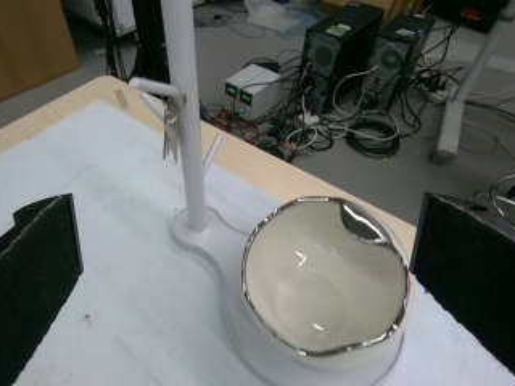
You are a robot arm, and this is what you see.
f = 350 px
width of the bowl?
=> 0.121 m
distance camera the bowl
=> 0.328 m
